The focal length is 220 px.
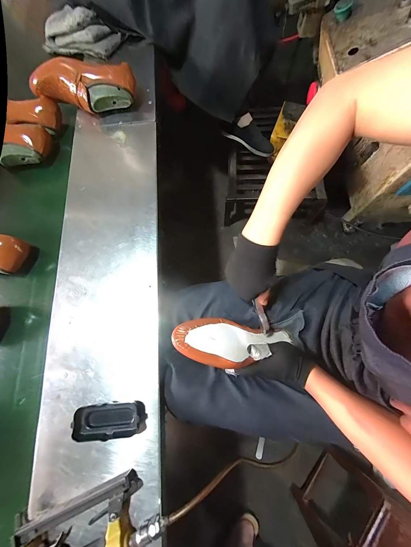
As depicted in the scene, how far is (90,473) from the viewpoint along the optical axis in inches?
14.46

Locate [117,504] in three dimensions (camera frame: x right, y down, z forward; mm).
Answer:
(-137, 359, 336)

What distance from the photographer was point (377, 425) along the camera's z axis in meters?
0.323

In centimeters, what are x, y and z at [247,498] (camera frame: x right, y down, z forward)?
(18.5, 99.7, 95.7)

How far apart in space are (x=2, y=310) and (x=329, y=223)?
1396mm

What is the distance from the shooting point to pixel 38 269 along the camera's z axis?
1.786 feet

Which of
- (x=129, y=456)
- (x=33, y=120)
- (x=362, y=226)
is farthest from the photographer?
(x=362, y=226)

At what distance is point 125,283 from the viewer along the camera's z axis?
45.8 cm

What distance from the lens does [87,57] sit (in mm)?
678

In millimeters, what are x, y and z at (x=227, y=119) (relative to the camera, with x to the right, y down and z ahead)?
(84, -592, 828)

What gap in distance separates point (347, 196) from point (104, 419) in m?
1.337

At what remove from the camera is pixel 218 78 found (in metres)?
0.747

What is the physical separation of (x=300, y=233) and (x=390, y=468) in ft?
3.583

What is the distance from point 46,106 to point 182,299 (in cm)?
65.3

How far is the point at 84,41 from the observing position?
652mm

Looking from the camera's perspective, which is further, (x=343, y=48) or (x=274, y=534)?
(x=274, y=534)

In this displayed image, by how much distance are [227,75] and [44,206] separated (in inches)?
28.80

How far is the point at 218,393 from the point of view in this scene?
40.3cm

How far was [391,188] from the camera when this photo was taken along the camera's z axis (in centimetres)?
88.2

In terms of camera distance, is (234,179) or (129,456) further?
(234,179)

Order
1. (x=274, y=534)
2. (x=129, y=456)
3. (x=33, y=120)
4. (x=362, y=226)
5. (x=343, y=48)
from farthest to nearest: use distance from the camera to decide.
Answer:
(x=362, y=226) > (x=274, y=534) > (x=33, y=120) > (x=343, y=48) > (x=129, y=456)

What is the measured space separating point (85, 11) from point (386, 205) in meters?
1.320

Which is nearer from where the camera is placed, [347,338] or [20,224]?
[347,338]
